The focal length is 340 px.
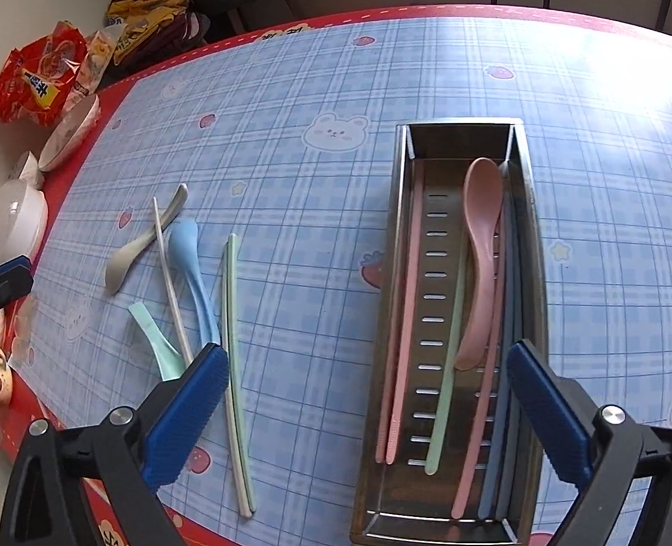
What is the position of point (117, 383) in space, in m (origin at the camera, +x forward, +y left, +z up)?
(0.283, 0.221, -0.114)

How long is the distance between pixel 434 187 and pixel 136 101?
0.576 m

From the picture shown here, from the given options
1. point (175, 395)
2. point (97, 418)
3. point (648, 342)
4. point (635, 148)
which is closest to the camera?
point (175, 395)

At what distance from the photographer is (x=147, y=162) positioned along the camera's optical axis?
1.318ft

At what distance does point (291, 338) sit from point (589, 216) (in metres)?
0.248

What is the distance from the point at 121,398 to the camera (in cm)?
27.5

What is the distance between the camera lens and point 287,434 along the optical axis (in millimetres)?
223

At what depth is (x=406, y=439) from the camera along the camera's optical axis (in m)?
0.199

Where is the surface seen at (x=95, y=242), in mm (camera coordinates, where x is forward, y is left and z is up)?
(374, 321, 32)

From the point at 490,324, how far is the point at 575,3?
1.293 meters

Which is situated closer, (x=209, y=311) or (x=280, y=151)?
(x=209, y=311)

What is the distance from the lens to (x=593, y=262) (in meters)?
0.199

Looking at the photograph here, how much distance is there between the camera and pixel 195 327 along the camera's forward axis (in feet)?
0.914

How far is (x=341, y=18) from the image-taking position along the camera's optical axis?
16.29 inches

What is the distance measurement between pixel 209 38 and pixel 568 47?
0.986 m

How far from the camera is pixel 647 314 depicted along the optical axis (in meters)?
0.170

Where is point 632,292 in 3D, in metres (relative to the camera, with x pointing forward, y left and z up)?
(0.180, -0.213, -0.019)

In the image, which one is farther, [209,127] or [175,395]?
[209,127]

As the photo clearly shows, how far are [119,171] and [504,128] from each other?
1.625ft

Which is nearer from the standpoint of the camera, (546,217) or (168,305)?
(546,217)

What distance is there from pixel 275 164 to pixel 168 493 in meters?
0.325

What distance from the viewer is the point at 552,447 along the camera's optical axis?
0.228ft

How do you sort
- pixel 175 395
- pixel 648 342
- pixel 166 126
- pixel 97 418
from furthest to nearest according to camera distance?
1. pixel 166 126
2. pixel 97 418
3. pixel 648 342
4. pixel 175 395
